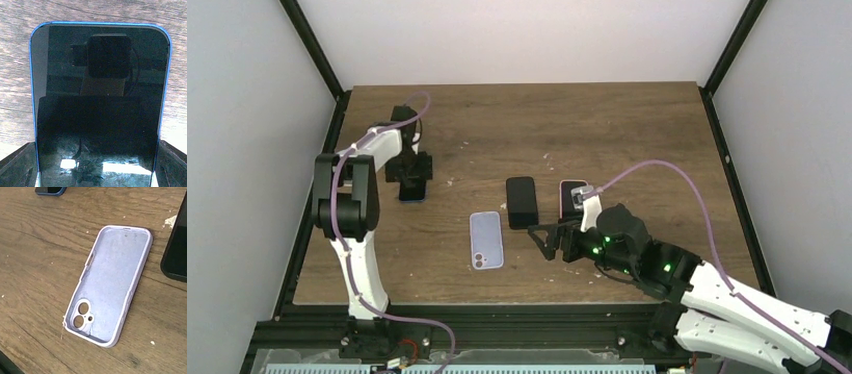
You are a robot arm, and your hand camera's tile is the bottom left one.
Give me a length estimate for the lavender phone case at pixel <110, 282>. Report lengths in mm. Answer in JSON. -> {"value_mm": 154}
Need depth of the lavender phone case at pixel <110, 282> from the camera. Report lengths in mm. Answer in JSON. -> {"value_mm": 339}
